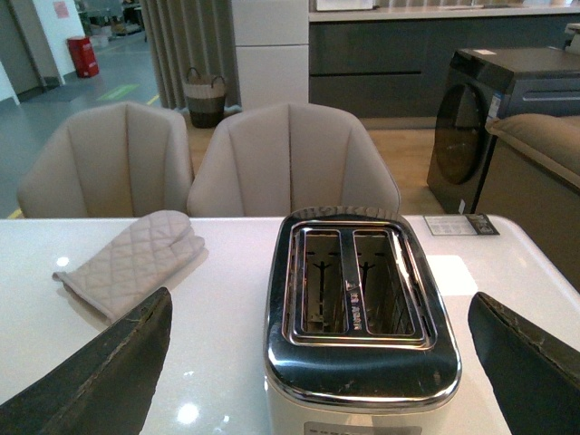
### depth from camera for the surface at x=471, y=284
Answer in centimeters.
59.7 cm

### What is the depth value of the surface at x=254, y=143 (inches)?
34.1 in

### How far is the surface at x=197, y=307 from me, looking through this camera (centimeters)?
55.7 cm

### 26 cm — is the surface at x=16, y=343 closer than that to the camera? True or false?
False

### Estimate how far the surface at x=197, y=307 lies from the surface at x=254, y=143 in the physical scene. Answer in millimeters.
449 mm

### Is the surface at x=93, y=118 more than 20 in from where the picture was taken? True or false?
True

